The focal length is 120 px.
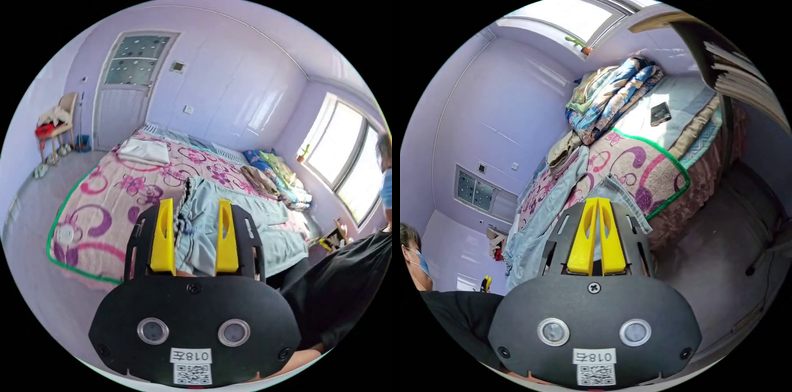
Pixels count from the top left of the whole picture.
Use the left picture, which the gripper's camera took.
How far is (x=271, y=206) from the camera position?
124.6 cm

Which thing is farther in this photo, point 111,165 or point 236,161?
point 236,161

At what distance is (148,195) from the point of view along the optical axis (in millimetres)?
658

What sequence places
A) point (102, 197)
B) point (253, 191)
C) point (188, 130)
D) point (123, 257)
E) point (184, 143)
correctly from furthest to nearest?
1. point (188, 130)
2. point (184, 143)
3. point (253, 191)
4. point (102, 197)
5. point (123, 257)

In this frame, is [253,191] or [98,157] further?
[98,157]

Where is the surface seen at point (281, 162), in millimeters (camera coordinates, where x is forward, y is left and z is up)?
(2158, -1968, 859)

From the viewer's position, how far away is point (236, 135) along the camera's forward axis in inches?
95.95

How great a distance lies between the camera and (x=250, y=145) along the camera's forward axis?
263.5 centimetres

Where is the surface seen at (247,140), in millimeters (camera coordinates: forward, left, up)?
(2539, -1282, 1492)

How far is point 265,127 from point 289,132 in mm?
755

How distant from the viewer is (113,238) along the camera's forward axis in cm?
39.4

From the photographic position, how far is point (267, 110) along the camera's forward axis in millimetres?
1961

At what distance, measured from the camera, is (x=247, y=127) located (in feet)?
7.562

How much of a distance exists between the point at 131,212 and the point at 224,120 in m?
2.643

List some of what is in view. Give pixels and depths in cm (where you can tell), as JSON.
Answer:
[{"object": "wide bed", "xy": [102, 212], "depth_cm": 44.1}, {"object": "chair", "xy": [55, 126]}, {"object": "door", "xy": [122, 86]}]

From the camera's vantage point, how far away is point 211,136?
94.47 inches

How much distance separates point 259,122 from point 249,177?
1.880m

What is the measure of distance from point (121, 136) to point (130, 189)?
7.799ft
